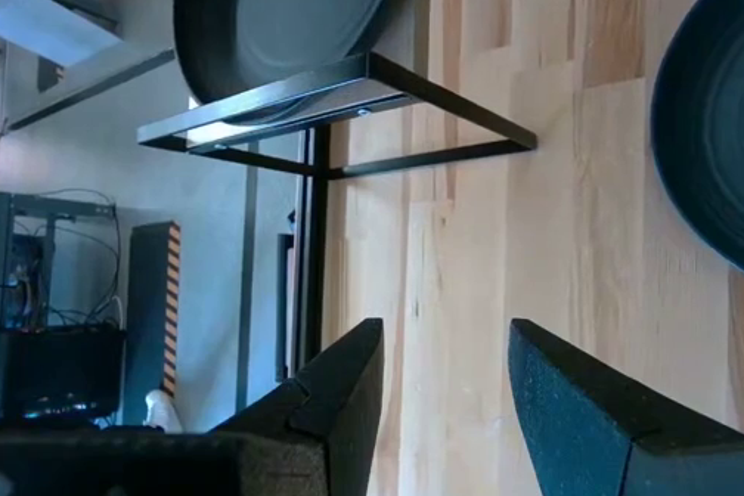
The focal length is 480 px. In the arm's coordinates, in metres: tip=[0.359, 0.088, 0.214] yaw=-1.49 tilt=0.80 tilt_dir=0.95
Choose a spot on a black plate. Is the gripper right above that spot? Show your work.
Black plate: pixel (260, 34)
Going straight down, the gripper lands at: (660, 328)
Offset right in the image ~ -0.172 m
Offset up in the image ~ 0.175 m
Image right, in the arm's axes = (cos(yaw), sin(yaw)) = (cos(-1.49), sin(-1.49)) = (0.081, -0.997)
Image up, in the arm's axes = (-sin(yaw), cos(yaw)) = (0.997, 0.081)
Move = offset right * image right + offset up * image up = -0.172 * (0.081, -0.997) + 0.175 * (0.997, 0.081) = (0.161, 0.186) m
New position = tip + move = (0.359, 0.088) + (0.161, 0.186) = (0.520, 0.274) m
Length of the move = sqrt(0.161**2 + 0.186**2) = 0.246 m
Lined up (within 0.02 m)? 0.246 >= 0.02, so no
